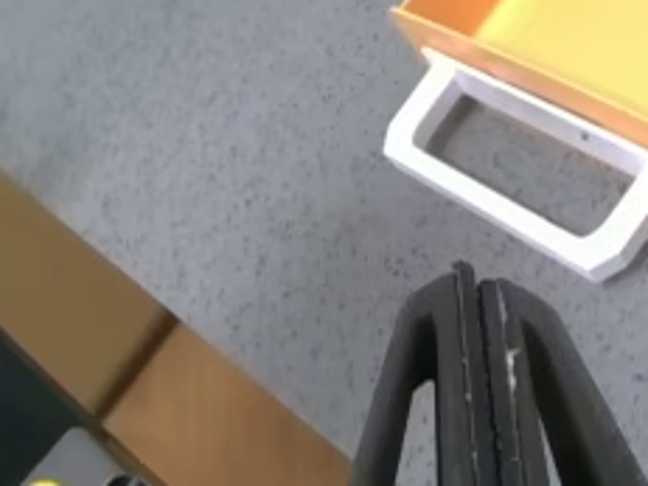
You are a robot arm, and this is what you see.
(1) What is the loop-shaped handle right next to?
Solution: It is next to the edge of a yellow-orange, box-like object at the upper right.
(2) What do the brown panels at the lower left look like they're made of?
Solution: They look like wood or a wood-like laminate.
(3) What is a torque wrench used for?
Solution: It is used to tighten bolts or nuts to a specific torque.
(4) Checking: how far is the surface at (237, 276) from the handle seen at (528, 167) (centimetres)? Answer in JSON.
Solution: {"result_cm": 17.5}
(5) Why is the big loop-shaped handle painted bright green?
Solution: It isn't green; the loop-shaped handle is white.
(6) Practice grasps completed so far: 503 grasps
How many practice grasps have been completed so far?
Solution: So far, 503 grasps have been completed.
